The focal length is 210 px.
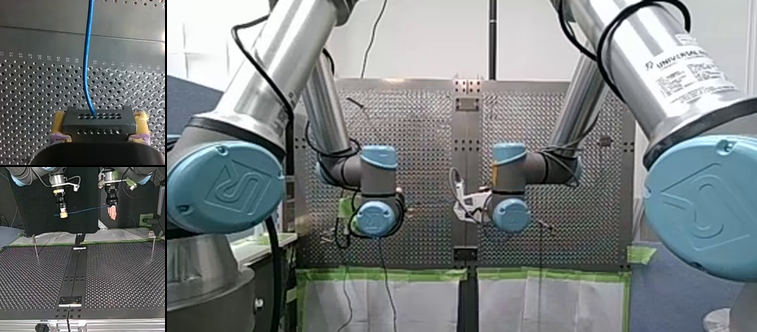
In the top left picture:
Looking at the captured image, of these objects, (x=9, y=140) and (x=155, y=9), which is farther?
(x=9, y=140)

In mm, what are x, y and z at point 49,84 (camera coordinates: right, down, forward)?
(-77, 6, 484)

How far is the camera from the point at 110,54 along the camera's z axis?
456mm

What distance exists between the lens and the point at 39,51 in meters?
0.463

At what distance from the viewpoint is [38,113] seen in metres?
0.504

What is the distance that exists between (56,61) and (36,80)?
68mm

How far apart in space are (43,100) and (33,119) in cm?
5.5

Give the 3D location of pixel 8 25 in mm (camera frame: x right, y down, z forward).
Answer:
(-156, -119, 453)

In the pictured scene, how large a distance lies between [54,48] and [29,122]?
191 mm

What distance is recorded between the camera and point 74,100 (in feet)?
1.606

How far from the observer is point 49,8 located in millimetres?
437

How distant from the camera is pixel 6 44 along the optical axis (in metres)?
0.464

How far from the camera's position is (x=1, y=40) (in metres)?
0.462

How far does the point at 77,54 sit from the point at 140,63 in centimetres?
14.2

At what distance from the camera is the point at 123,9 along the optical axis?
429 mm

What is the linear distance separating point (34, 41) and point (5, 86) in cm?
12.6

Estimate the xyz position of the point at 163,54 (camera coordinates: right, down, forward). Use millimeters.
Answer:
(180, -62, 449)

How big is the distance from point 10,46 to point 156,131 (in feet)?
1.297

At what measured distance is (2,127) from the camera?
1.700 ft
